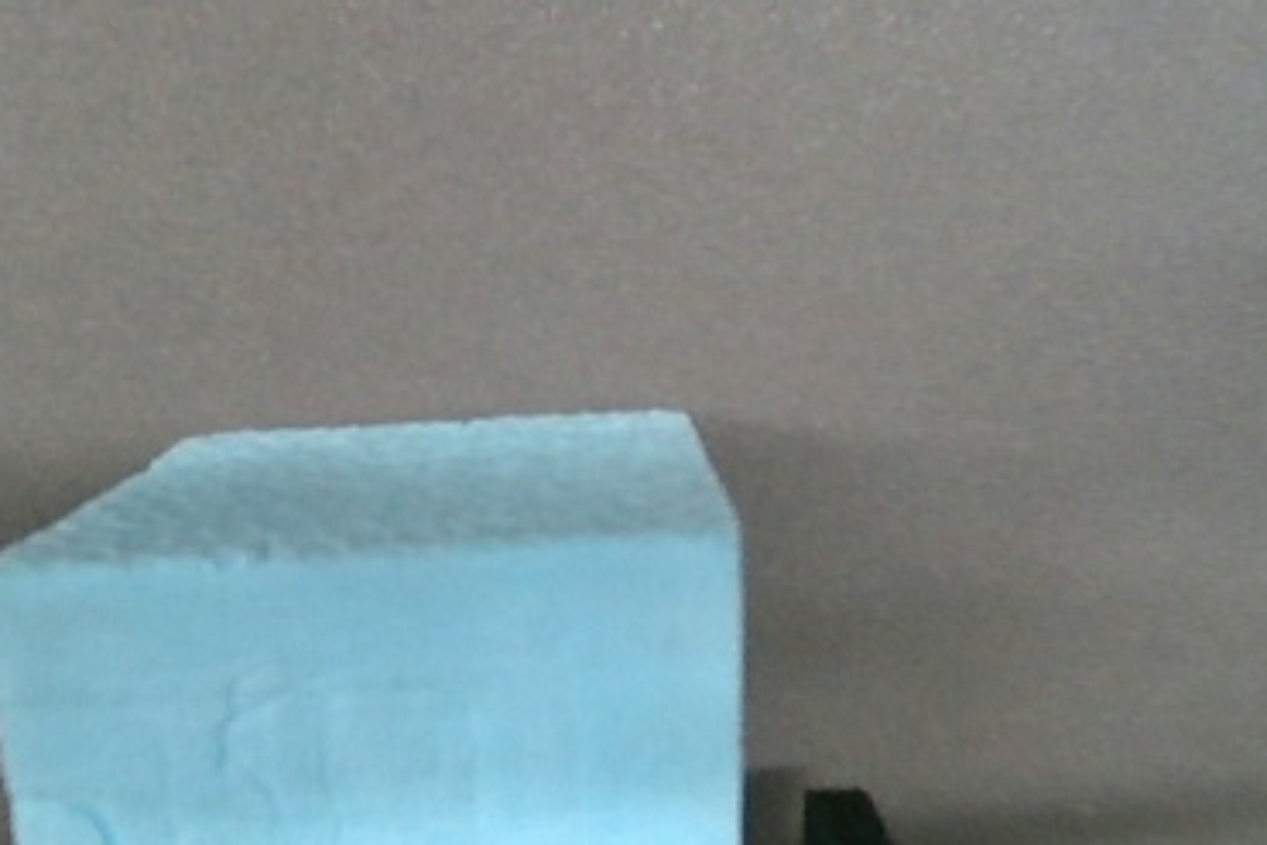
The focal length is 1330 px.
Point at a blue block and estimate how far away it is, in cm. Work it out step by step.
Location: (368, 706)
Edge pixels: (11, 807), (737, 807)
Apparent size = 737 - 11 = 726 px
Actual size ≈ 5.5 cm
Depth = focal length * actual size / apparent size = 1330 * 5.5 / 726 = 10.1 cm
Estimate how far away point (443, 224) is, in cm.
15.2
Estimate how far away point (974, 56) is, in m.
0.149
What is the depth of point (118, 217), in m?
0.152
